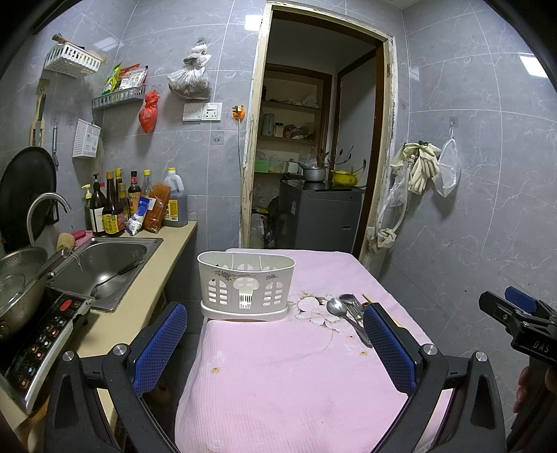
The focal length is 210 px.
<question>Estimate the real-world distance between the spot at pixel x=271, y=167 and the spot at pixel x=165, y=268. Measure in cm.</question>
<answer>approximately 181.0 cm</answer>
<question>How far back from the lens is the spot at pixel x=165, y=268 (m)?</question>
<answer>approximately 0.555 m</answer>
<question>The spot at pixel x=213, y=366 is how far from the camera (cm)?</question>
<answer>approximately 30.4 cm</answer>
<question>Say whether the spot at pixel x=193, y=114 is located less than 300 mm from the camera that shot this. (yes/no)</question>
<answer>no</answer>
